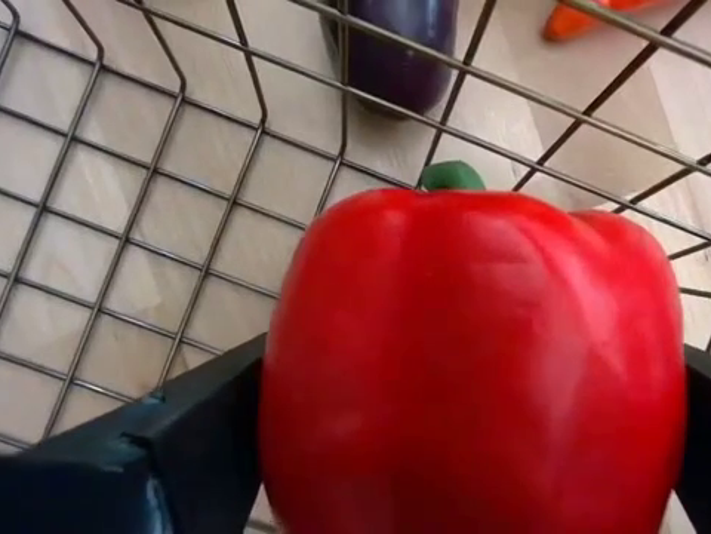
Question: How distant is the red pepper at (471, 364) from the gripper fingertips, in metres? Answer in a sentence.
Answer: The gap between the jaw tips and the red pepper at (471, 364) is about 0.048 meters.

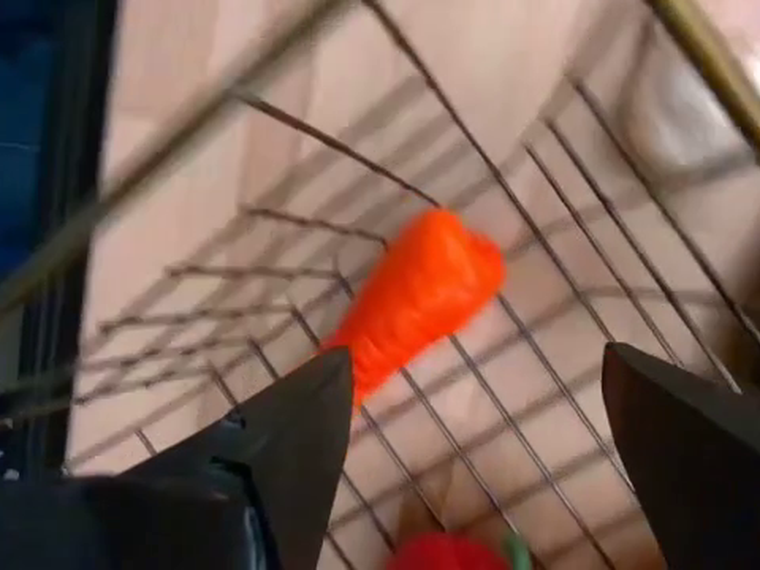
Question: How distant is the orange carrot at (417, 301) from the gripper fingertips, in metres? Answer in a sentence.
Answer: The gap between the jaw tips and the orange carrot at (417, 301) is about 0.062 meters.

